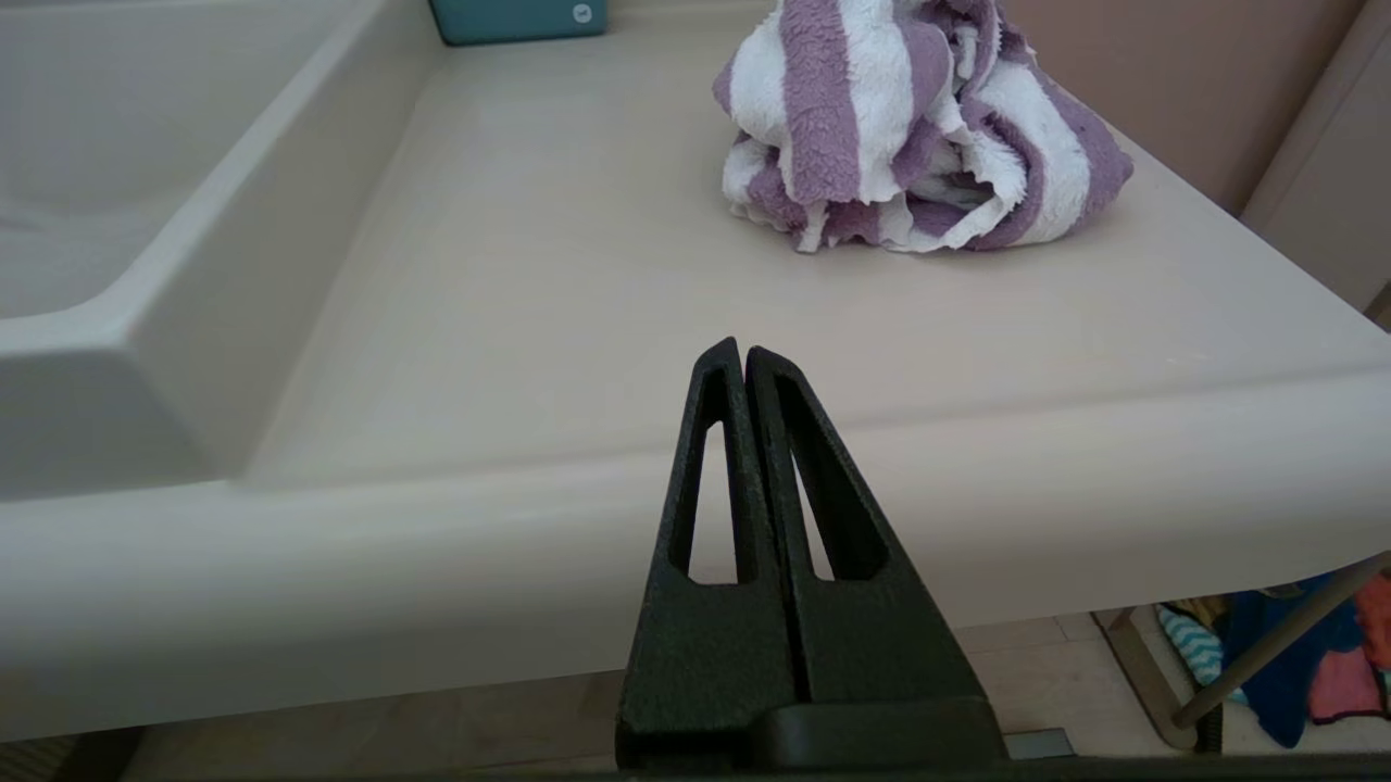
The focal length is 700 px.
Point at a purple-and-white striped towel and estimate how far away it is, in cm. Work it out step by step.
Position in the image: (919, 148)
Endpoints: (739, 125), (1105, 125)
Span in pixels = 1105 − 739 = 366 px
Physical span ≈ 13.7 cm
Distance from the camera = focal length × physical span / span in pixels = 700 × 13.7 / 366 = 26.2 cm
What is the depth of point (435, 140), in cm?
34.8
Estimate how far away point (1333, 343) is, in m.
0.221
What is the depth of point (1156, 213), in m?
0.276
